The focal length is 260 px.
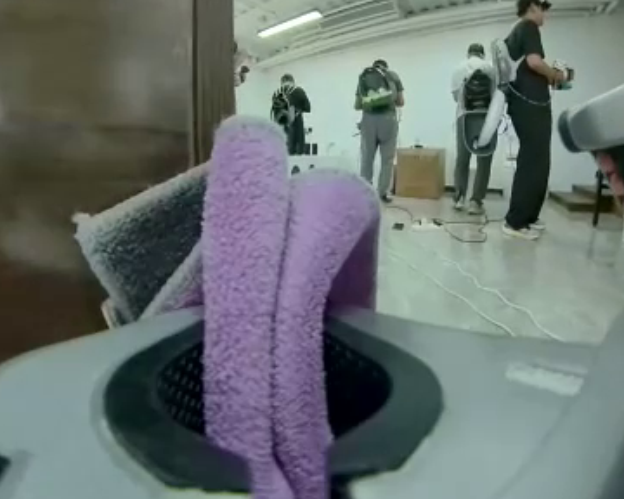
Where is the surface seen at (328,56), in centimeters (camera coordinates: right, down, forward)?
(44.9, -345.1, 395.2)

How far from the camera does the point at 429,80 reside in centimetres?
341.1

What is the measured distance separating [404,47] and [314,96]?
5.990 feet

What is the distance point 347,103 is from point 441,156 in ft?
6.237

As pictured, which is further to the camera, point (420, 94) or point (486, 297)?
point (420, 94)

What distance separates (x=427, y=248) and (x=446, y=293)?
577 mm

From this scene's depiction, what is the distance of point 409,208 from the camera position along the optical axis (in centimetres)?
285.0

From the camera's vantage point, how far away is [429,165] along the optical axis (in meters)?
3.287

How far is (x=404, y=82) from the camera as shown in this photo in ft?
11.729

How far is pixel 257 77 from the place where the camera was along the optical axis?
169.45 inches

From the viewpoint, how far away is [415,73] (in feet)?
11.357

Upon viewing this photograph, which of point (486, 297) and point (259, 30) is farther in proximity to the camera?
point (259, 30)

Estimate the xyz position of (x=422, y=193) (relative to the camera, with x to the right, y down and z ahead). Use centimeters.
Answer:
(149.0, -69.3, 344.5)

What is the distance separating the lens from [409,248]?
170.9cm

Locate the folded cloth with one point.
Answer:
(276, 288)

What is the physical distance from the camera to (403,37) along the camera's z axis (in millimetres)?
3300

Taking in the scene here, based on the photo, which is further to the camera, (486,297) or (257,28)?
(257,28)

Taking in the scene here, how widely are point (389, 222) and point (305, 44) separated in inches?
148.45
